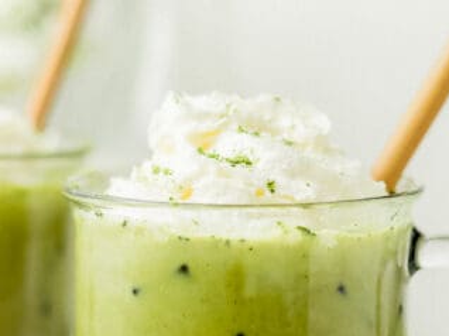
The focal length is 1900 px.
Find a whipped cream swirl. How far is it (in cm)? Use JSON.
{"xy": [242, 154], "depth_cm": 47.6}
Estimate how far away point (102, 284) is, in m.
0.488
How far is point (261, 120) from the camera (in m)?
0.493
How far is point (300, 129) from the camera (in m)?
0.492
